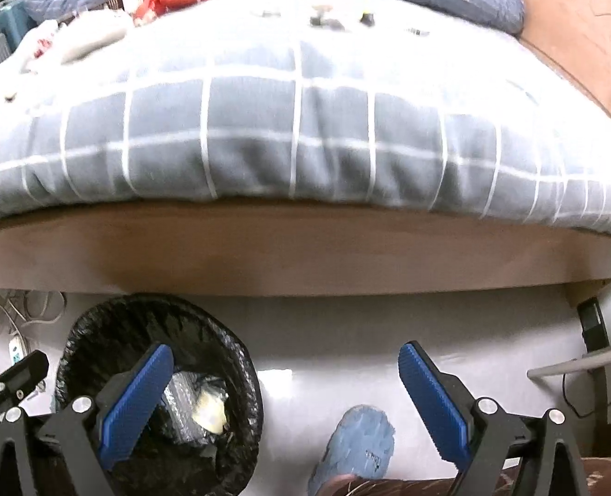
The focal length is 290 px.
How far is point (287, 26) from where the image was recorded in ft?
0.499

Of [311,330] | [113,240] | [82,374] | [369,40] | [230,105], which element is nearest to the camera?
[230,105]

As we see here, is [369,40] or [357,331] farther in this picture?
[357,331]

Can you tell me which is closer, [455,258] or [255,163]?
[255,163]

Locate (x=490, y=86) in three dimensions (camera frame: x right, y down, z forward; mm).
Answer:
(157, -139, 175)

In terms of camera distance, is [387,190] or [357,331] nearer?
[387,190]

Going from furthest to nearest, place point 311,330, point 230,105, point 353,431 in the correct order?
point 311,330 > point 353,431 > point 230,105

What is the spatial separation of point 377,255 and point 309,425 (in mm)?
392

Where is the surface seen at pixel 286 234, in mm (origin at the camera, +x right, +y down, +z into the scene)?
(-16, -11, 229)

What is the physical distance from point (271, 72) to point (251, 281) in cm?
22.0

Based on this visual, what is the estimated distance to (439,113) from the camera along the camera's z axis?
0.489 ft

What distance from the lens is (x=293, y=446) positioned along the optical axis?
44.6 centimetres

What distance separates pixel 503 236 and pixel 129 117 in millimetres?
336

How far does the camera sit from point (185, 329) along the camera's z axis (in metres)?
0.358

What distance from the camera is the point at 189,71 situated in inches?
4.93

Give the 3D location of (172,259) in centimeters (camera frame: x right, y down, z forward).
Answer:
(-12.7, 1.0, 25.4)

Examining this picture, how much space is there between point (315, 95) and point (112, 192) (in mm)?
134

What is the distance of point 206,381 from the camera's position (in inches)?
17.43

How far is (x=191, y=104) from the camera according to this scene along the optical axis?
0.126 metres

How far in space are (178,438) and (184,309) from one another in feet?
0.901

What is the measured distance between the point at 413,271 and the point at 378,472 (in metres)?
0.387

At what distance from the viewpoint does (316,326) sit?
0.577 m

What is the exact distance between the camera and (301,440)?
1.489 ft
